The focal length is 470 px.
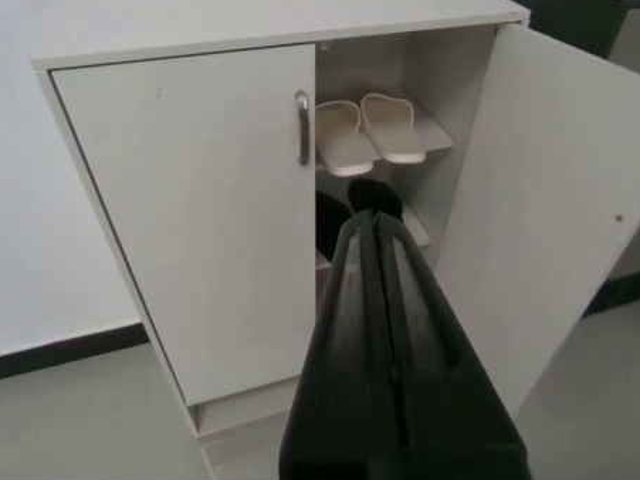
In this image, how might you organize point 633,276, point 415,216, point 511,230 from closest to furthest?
point 511,230 → point 415,216 → point 633,276

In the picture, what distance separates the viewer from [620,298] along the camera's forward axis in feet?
4.194

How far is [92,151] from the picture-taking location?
457 mm

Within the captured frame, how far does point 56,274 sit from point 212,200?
21.05 inches

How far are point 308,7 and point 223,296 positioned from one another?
1.284 ft

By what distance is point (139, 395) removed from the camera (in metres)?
1.023

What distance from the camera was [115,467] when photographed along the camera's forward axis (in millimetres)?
922

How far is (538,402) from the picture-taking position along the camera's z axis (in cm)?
107.8

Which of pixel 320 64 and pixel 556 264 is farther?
pixel 320 64

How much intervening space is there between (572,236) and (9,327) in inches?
41.15

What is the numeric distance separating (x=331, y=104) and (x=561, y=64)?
0.310 meters

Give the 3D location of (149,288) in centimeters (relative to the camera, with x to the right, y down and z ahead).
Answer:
(-22.0, 6.4, 60.5)

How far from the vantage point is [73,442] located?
951mm

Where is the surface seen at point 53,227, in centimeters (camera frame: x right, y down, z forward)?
(-47.4, -2.1, 83.5)

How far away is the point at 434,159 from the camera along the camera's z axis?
794 millimetres

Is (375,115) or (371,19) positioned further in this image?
(375,115)

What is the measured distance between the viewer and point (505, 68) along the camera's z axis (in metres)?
0.574

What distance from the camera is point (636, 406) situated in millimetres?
1100

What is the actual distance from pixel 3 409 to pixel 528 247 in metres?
1.084

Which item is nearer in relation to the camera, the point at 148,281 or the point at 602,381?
the point at 148,281

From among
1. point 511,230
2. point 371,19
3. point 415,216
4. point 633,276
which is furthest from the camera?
point 633,276

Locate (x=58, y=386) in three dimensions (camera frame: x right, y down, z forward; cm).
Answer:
(-57.6, 32.5, 103.0)

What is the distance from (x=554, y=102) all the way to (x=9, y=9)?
0.688 m
